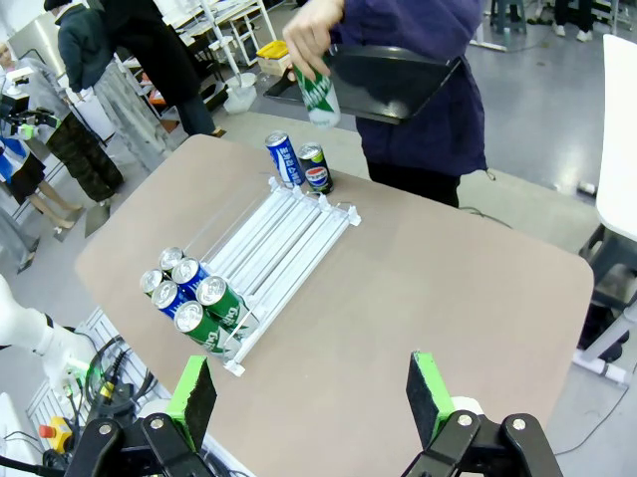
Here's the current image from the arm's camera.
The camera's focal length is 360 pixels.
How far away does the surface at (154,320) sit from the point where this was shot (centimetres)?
The surface at (154,320) sits about 71.4 centimetres away.
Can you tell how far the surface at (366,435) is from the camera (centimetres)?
Somewhere near 47.8 centimetres.
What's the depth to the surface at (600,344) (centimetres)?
The camera is 99.3 centimetres from the surface at (600,344).
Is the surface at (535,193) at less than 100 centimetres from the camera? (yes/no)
No
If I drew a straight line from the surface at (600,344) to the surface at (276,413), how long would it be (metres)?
About 1.189 metres.
